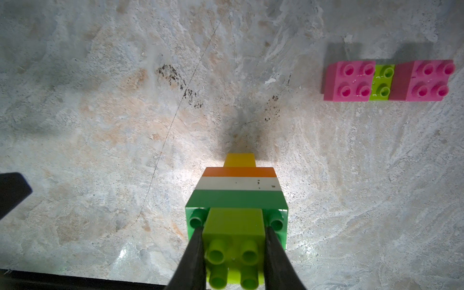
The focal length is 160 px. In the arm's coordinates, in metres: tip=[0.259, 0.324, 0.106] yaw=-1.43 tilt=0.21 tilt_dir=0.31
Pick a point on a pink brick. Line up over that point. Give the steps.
Pink brick: at (419, 83)
Spot straight below the gripper: (237, 236)
Gap right in the image ≈ 0.155 m
Gap up in the image ≈ 0.084 m
Image right, in the arm's axes = (cos(yaw), sin(yaw)) = (cos(-1.43), sin(-1.43)) = (0.140, -0.990)
Image up, in the arm's axes = (-sin(yaw), cos(yaw)) = (0.990, 0.140)
Move = gap right × image right + gap up × image up = 0.155 × (0.140, -0.990) + 0.084 × (0.990, 0.140) = (0.105, -0.142) m
Target = tip + move = (0.259, 0.324) + (0.105, -0.142) = (0.364, 0.182) m
Length of the move = √(0.105² + (-0.142)²) = 0.177 m
Lined up already (within 0.02 m)? 0.177 ≥ 0.02, so no
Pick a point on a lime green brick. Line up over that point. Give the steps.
Lime green brick: at (384, 69)
Spot straight below the gripper: (237, 236)
Gap right in the image ≈ 0.135 m
Gap up in the image ≈ 0.097 m
Image right, in the arm's axes = (cos(yaw), sin(yaw)) = (cos(-1.43), sin(-1.43)) = (0.140, -0.990)
Image up, in the arm's axes = (-sin(yaw), cos(yaw)) = (0.990, 0.140)
Move = gap right × image right + gap up × image up = 0.135 × (0.140, -0.990) + 0.097 × (0.990, 0.140) = (0.115, -0.120) m
Target = tip + move = (0.259, 0.324) + (0.115, -0.120) = (0.374, 0.204) m
Length of the move = √(0.115² + (-0.120)²) = 0.166 m
Lined up already (within 0.02 m)? 0.166 ≥ 0.02, so no
